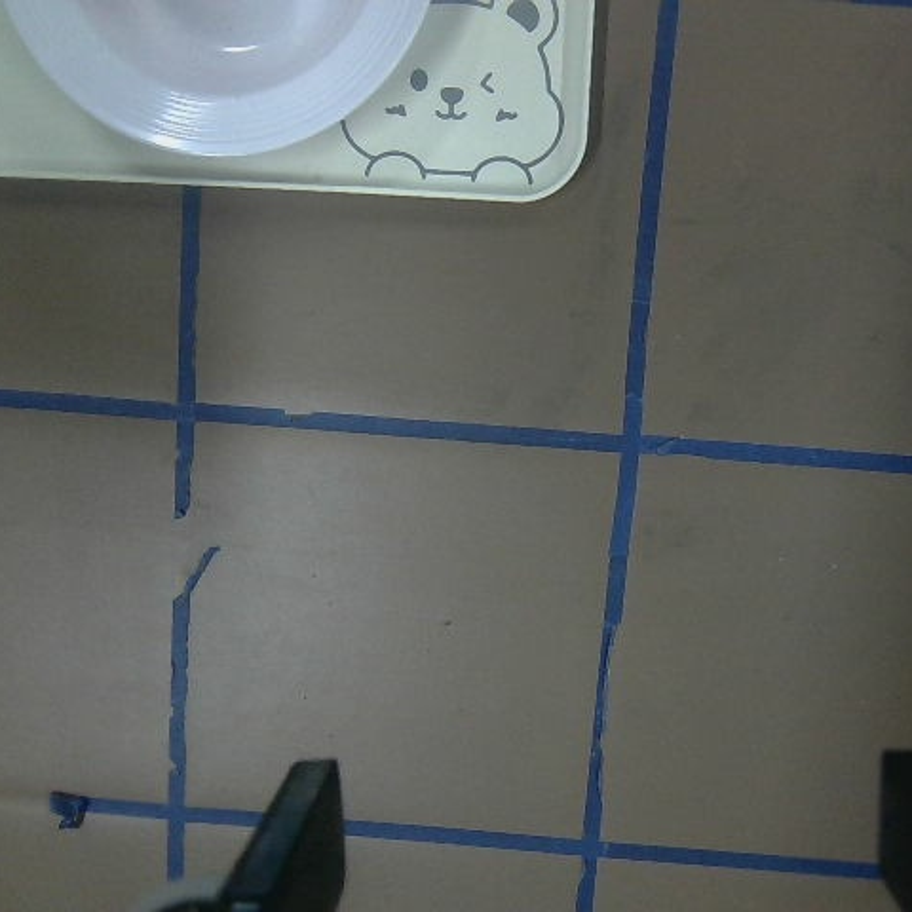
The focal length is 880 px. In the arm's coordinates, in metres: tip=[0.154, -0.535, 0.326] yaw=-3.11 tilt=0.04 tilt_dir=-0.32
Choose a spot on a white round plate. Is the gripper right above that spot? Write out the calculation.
White round plate: pixel (200, 76)
Where the gripper would land: (585, 513)
Error right in the image ≈ -0.197 m
Error up in the image ≈ 0.235 m
Image right, in the arm's axes = (cos(yaw), sin(yaw)) = (cos(-3.11), sin(-3.11)) = (-1.000, -0.032)
Image up, in the arm's axes = (-sin(yaw), cos(yaw)) = (0.032, -1.000)
Move = error right · image right + error up · image up = -0.197 · (-1.000, -0.032) + 0.235 · (0.032, -1.000) = (0.205, -0.229) m
New position = tip + move = (0.154, -0.535) + (0.205, -0.229) = (0.359, -0.764) m
Distance to move = √(0.205² + (-0.229)²) = 0.307 m
Lined up (within 0.02 m)? 0.307 ≥ 0.02, so no
